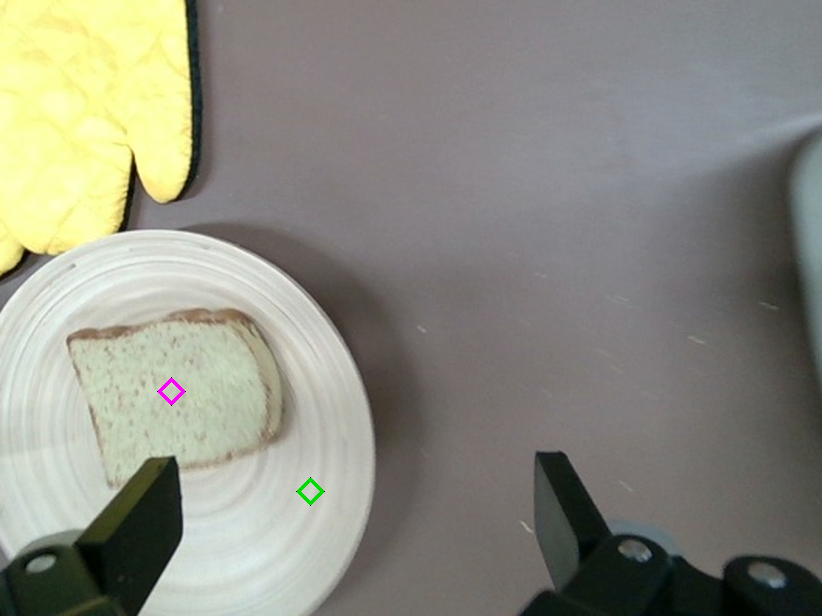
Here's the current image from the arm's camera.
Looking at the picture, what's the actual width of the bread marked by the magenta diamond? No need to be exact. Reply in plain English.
Probably around 14 cm.
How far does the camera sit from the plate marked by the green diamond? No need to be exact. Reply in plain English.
Around 42 cm.
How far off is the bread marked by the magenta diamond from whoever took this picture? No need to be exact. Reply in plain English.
41 cm from the camera.
